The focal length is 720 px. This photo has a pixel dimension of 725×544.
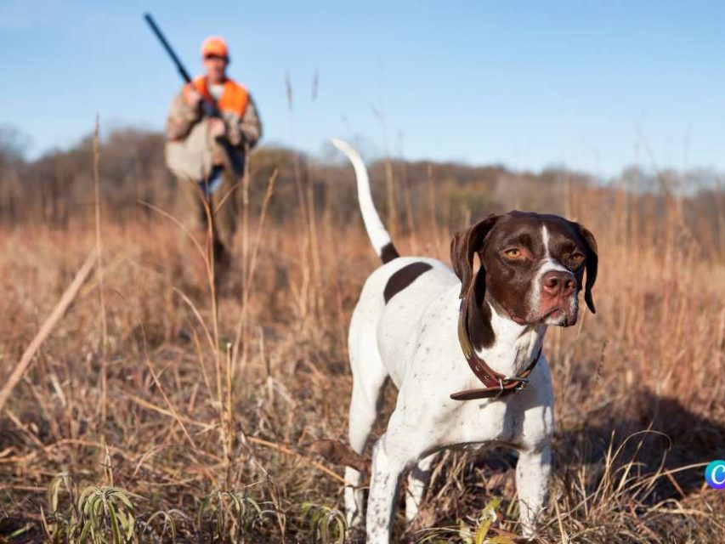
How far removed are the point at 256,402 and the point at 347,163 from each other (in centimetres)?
560

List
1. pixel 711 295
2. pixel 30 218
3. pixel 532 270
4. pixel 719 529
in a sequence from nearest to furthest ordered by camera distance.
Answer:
pixel 532 270 < pixel 719 529 < pixel 711 295 < pixel 30 218

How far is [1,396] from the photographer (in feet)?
3.32

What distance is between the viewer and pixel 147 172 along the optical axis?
19444 millimetres

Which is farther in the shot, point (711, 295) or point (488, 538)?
point (711, 295)

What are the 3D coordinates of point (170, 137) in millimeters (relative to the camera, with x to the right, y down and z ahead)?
(-1728, -1212, 6448)

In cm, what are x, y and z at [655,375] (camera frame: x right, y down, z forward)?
(154, 54, 381)

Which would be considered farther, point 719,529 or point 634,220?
point 634,220

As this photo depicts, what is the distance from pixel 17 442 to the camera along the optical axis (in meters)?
3.23

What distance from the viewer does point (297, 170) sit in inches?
160

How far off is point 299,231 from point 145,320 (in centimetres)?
178

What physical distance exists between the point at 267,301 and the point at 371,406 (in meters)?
2.90

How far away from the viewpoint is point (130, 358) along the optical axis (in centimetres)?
417

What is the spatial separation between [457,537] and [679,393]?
185 cm

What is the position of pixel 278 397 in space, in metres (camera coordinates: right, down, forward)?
(-0.41, 0.62, 3.54)

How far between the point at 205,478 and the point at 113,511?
1066 millimetres

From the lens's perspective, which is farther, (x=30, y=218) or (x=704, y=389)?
(x=30, y=218)

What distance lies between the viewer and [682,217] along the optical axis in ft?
13.7

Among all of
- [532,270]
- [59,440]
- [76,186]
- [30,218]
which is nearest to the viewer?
[532,270]

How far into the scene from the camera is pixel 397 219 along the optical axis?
4.51m

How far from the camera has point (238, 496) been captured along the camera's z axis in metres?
2.15

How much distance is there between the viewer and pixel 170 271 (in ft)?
18.6

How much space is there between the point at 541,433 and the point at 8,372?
2.83 metres
